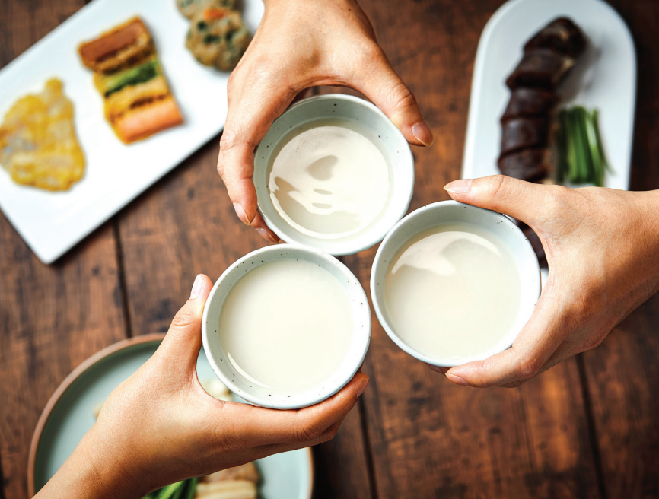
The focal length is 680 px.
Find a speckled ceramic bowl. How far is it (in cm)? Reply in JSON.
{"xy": [250, 386], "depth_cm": 37.0}
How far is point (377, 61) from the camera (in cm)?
40.2
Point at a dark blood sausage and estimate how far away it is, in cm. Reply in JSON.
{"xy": [536, 106], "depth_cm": 51.7}
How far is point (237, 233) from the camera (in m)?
0.53
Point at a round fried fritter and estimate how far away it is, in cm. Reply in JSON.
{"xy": [218, 38], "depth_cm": 52.6}
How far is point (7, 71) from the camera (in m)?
0.54
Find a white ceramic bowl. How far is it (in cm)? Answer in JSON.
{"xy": [474, 219], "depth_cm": 38.6}
